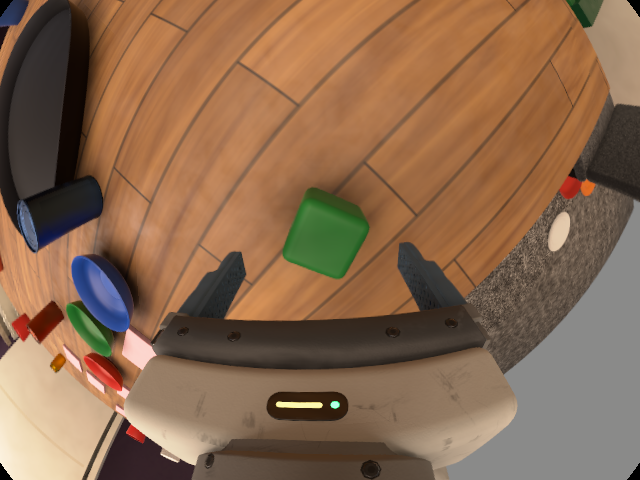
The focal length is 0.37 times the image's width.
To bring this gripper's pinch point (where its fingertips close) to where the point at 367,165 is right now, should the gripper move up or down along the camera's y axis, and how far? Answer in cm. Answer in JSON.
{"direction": "up", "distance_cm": 8.4}

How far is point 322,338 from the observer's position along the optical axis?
6.7cm

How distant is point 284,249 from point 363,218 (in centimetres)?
6.7

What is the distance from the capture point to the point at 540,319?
4.559 ft

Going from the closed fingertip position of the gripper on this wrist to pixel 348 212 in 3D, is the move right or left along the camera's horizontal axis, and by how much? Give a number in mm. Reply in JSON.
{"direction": "right", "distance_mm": 22}

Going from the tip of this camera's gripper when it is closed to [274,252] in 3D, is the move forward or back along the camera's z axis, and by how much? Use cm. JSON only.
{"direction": "forward", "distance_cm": 8.6}

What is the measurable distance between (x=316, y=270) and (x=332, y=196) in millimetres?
67

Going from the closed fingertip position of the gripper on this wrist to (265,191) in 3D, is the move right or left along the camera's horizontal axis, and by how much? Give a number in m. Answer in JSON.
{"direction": "left", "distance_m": 0.053}

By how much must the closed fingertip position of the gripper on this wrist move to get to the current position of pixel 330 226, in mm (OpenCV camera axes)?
(8, -24, 12)

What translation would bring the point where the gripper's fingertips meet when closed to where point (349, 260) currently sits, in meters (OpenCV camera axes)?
(0.024, 0.003, 0.024)

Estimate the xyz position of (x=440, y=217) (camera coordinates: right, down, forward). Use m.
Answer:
(0.130, -0.024, 0.231)

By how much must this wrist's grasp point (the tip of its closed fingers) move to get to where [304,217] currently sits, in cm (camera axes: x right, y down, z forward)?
(-1.2, -3.0, 1.0)

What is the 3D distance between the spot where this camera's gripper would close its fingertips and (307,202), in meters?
0.04

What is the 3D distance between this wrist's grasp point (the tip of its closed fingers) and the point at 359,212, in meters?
0.06

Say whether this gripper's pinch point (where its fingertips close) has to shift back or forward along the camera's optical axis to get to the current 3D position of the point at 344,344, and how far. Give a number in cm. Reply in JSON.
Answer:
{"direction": "back", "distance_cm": 9.9}

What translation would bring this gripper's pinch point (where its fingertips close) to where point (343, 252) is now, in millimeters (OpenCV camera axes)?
(18, -4, 20)

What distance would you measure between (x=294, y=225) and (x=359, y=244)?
5.3cm

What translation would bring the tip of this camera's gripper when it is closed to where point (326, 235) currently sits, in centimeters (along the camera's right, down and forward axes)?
(0.5, -1.7, 1.5)

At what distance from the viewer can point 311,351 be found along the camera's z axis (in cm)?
6.2

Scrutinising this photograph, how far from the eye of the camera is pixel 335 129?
0.652 ft
